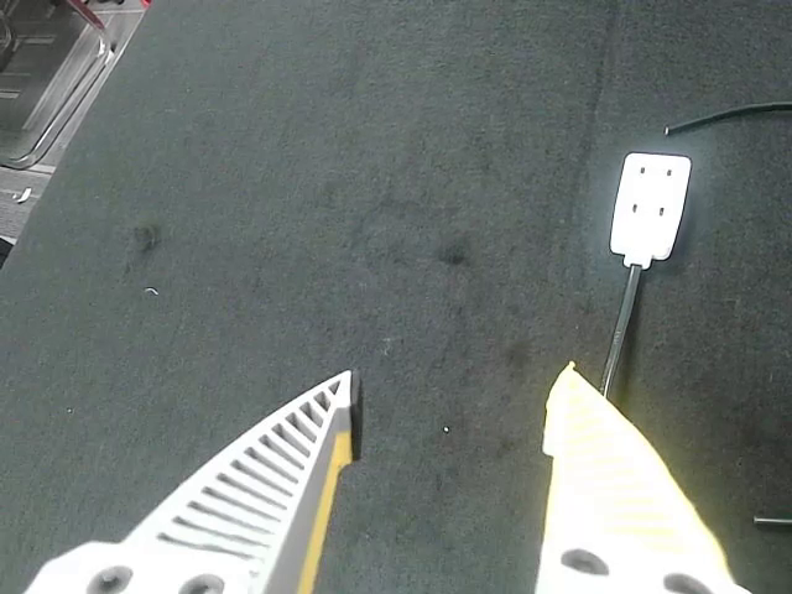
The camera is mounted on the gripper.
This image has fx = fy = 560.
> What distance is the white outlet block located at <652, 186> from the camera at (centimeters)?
It's roughly 27.2 centimeters from the lens.
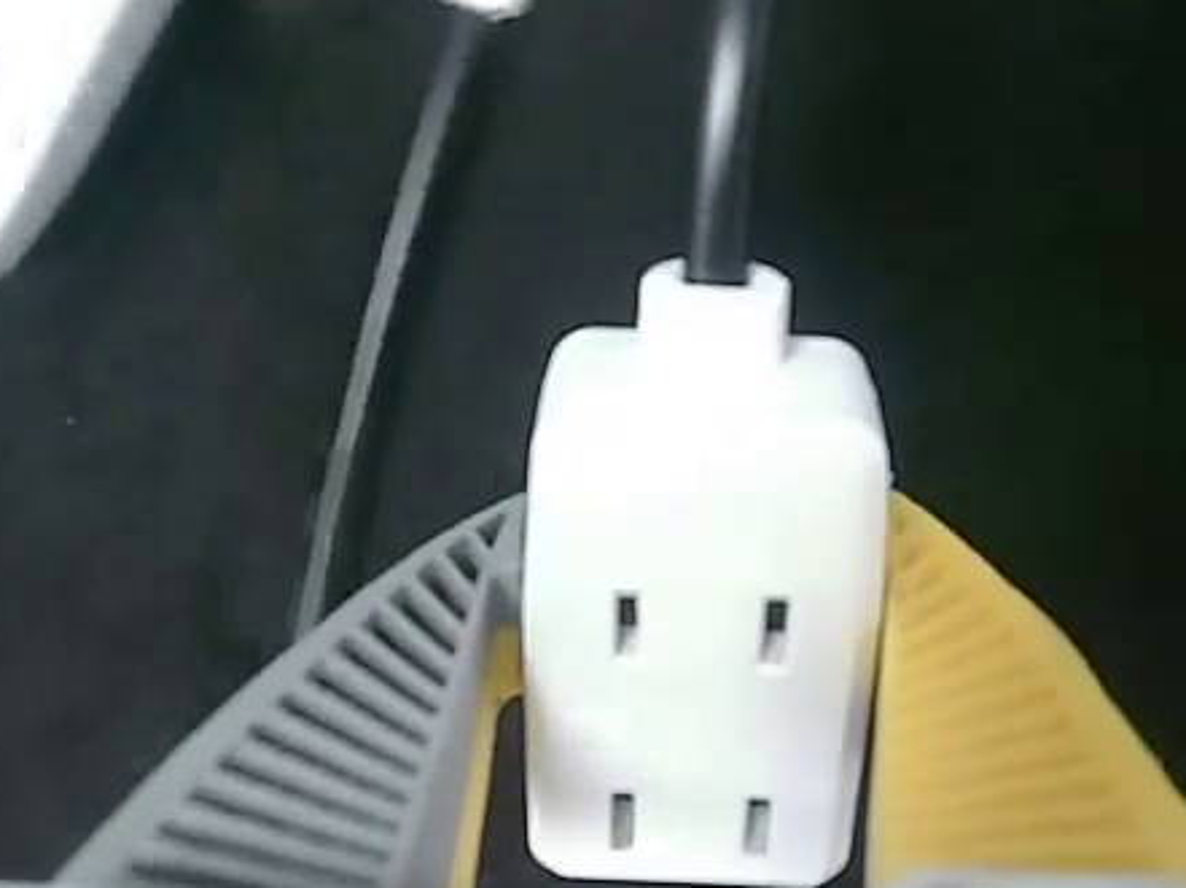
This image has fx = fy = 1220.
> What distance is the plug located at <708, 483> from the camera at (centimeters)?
It's roughly 10.5 centimeters from the lens.
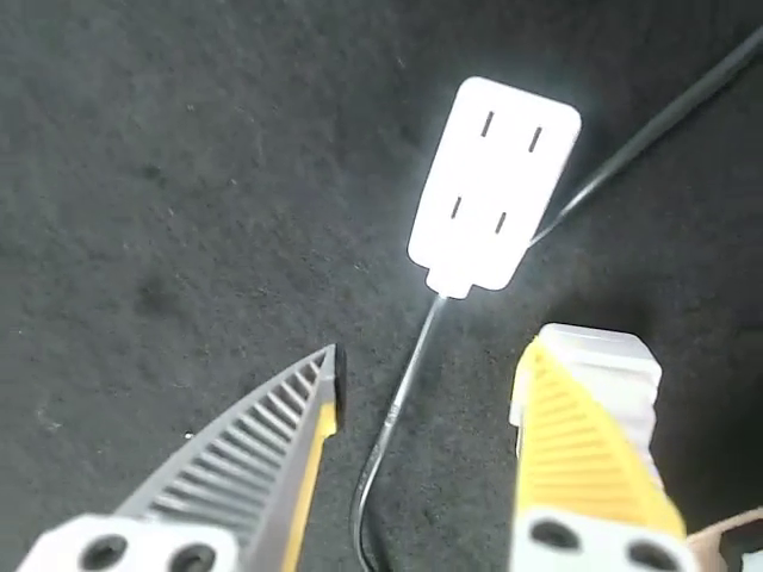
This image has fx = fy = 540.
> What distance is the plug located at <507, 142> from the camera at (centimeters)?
It's roughly 13.5 centimeters from the lens.
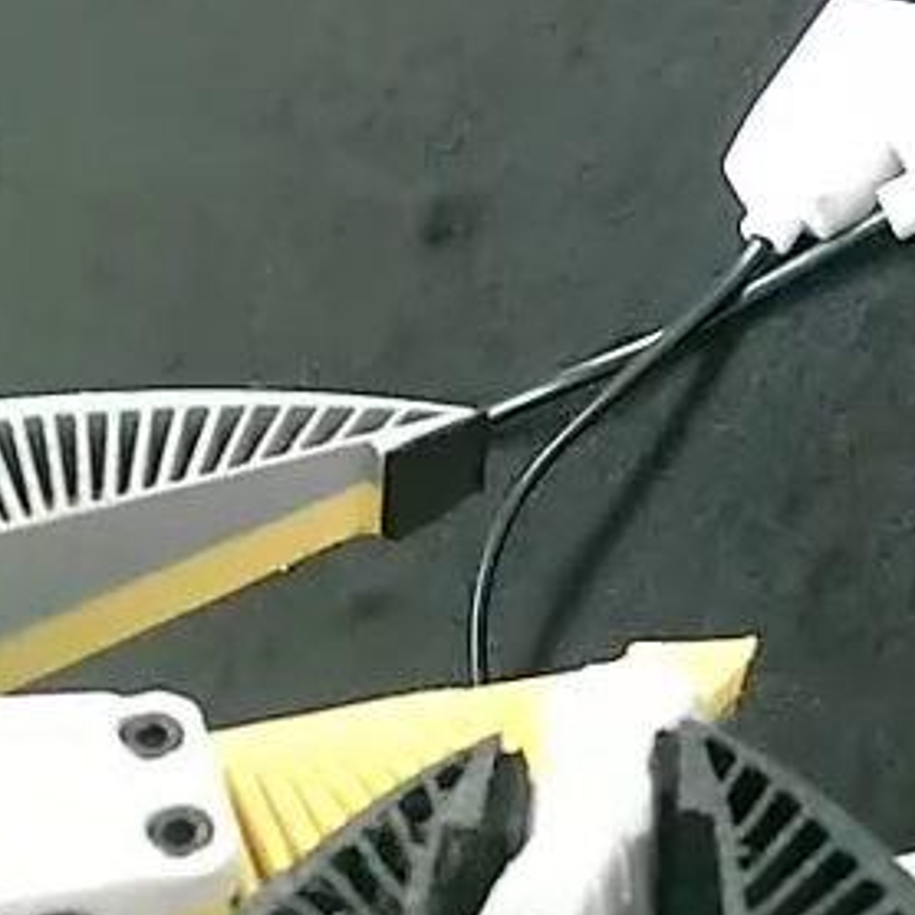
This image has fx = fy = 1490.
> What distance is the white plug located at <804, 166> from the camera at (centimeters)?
It's roughly 30.2 centimeters from the lens.
